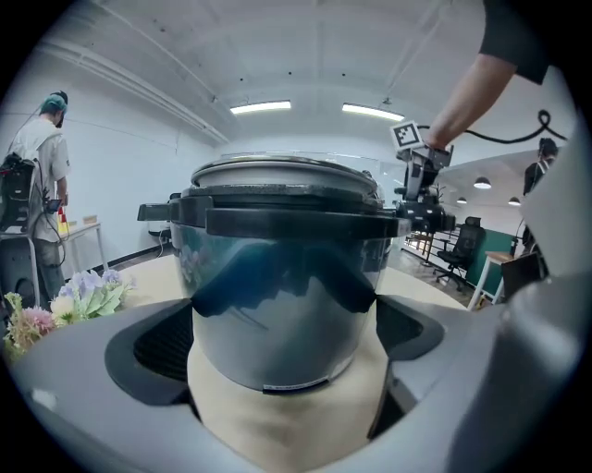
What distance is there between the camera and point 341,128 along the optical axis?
10.550 ft

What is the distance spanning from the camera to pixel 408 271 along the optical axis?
2.45 m

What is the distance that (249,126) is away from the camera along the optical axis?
136.33 inches

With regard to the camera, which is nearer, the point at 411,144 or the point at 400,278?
the point at 411,144

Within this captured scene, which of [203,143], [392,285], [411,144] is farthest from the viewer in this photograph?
[203,143]

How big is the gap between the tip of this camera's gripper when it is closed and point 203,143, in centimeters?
473.2

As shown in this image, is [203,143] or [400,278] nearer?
[400,278]

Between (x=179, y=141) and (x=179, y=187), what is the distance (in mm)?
1131

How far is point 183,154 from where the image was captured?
2.60 metres

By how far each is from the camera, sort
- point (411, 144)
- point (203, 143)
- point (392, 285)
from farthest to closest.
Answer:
point (203, 143) → point (392, 285) → point (411, 144)

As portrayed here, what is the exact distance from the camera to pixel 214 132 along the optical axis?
2858mm

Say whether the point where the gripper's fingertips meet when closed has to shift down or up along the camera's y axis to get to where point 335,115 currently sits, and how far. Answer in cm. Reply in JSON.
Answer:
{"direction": "up", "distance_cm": 340.7}

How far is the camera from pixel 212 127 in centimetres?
265.3

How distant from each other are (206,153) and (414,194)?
15.522 ft

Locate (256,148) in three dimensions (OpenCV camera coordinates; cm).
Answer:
(-105.8, -253.7, 362.7)

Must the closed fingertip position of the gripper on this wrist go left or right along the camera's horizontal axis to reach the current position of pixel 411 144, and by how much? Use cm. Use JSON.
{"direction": "right", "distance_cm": 26.6}

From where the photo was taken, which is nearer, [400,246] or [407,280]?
[407,280]

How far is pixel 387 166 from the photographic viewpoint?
331.4 cm

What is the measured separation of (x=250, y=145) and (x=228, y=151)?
75.8 centimetres

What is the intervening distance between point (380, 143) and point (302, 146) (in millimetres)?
2250

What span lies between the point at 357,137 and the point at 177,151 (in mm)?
4643

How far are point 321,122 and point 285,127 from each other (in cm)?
102.7

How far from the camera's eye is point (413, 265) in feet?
8.78

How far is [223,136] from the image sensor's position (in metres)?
3.22

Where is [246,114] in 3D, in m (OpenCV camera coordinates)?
(-1.417, -3.704, 3.350)

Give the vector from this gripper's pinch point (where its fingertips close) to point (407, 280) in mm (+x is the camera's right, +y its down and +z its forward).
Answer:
(370, 98, 262)

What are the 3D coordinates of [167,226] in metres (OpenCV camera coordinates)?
(-2.350, -0.148, 2.100)
